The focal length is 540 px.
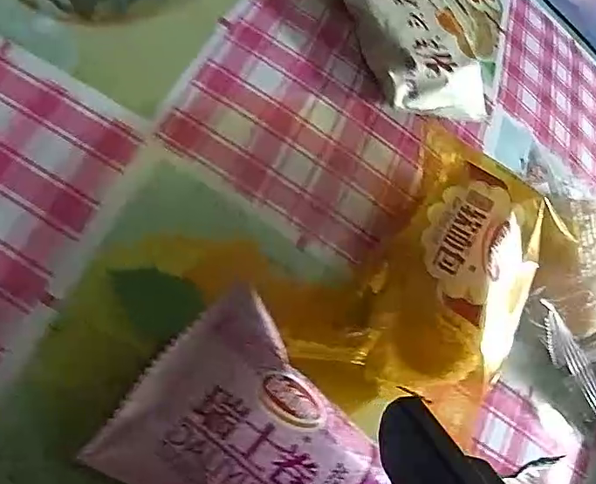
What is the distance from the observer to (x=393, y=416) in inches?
4.45

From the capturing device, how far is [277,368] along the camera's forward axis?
129 mm

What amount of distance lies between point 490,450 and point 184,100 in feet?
0.58

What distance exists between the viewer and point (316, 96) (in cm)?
20.4

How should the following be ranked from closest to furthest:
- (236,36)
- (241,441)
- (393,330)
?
(241,441)
(393,330)
(236,36)

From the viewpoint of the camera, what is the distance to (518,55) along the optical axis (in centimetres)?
28.0

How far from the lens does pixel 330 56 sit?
0.21 metres

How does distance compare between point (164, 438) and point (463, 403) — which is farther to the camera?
point (463, 403)

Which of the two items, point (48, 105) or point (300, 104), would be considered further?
point (300, 104)

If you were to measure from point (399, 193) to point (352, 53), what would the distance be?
6.4 centimetres

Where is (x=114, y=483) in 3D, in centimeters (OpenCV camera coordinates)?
(-4.9, 6.9, 13.4)

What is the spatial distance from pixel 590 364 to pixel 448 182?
4.26 inches

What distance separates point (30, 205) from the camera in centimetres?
14.6

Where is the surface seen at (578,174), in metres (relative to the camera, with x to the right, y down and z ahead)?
(0.160, -0.037, 0.270)

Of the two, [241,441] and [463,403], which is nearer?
[241,441]

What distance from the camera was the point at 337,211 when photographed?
0.629 feet

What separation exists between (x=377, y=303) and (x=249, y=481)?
63 mm

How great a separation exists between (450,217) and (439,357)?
0.04m

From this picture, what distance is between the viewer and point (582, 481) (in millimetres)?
216

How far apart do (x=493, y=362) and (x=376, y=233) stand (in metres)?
0.07

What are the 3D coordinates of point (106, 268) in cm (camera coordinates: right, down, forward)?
(-5.6, 0.8, 15.1)

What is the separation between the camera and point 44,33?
164mm

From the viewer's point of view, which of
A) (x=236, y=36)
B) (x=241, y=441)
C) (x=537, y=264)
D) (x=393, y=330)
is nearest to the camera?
(x=241, y=441)
